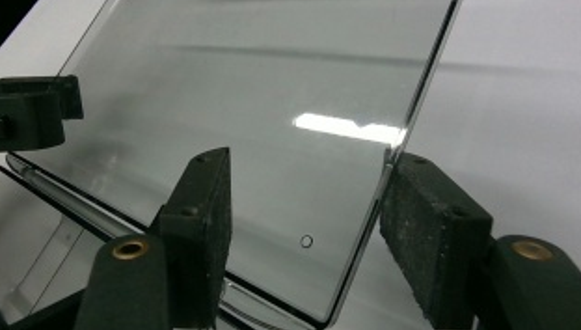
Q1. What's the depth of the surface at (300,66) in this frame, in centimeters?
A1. 18.4

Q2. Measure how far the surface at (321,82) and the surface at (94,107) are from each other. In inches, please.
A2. 6.5

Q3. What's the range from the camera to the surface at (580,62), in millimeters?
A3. 132

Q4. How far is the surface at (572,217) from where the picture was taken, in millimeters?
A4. 112

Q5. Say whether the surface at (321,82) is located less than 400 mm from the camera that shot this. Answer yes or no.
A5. yes

